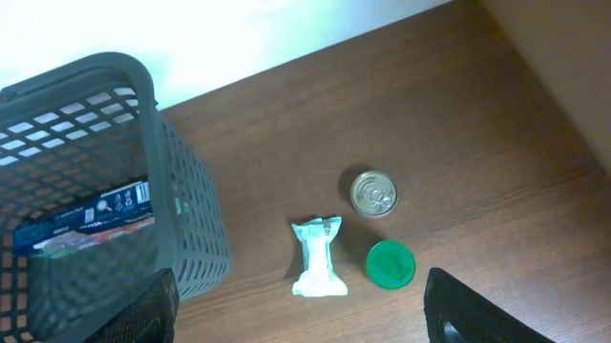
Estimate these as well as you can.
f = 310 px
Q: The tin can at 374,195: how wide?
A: 7.4 cm
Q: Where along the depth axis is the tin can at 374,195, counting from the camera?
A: 50.1 cm
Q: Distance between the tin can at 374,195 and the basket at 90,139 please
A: 43.6 cm
